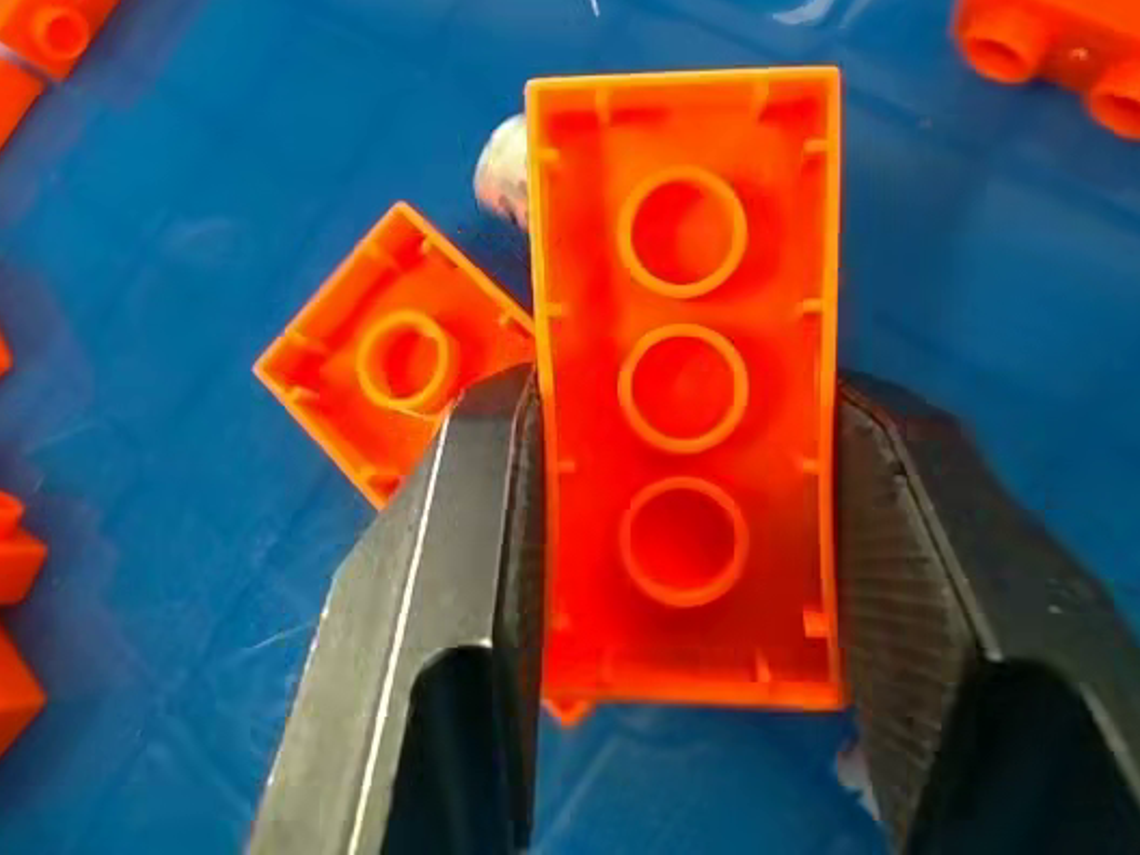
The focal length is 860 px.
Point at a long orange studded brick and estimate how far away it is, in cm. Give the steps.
Position in the image: (687, 381)
Endpoints: (682, 75), (700, 703)
Apparent span = √((700 − 682)² + (703 − 75)²) = 628 px
Real span ≈ 6.5 cm
Depth = focal length × real span / apparent span = 860 × 6.5 / 628 = 8.9 cm
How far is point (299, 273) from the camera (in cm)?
13.1
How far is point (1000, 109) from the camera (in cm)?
10.8
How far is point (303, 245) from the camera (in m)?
0.132
